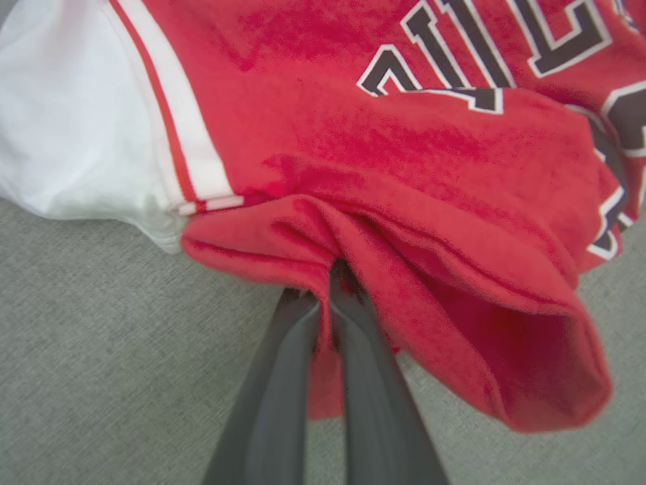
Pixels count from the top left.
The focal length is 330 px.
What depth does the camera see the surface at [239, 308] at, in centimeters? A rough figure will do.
approx. 14 cm

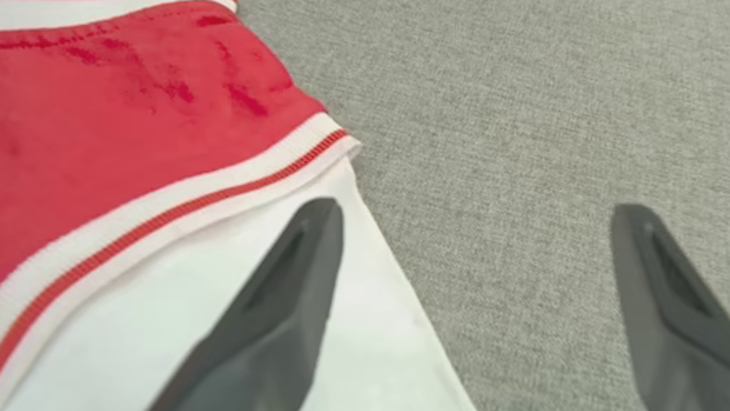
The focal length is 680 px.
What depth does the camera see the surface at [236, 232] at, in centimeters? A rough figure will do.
approx. 16 cm

